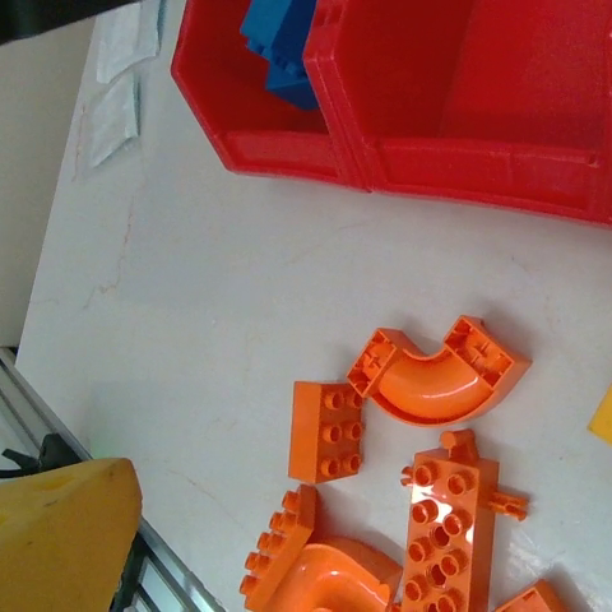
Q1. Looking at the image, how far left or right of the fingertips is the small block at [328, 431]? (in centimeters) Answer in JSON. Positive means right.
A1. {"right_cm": -2.7}

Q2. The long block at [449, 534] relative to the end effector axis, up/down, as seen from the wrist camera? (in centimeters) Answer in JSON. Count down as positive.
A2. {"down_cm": 10.1}

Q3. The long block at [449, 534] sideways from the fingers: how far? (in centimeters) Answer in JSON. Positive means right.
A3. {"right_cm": 2.6}

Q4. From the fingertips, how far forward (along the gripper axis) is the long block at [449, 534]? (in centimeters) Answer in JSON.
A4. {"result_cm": 7.0}

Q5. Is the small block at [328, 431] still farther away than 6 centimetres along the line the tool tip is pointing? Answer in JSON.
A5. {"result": true}

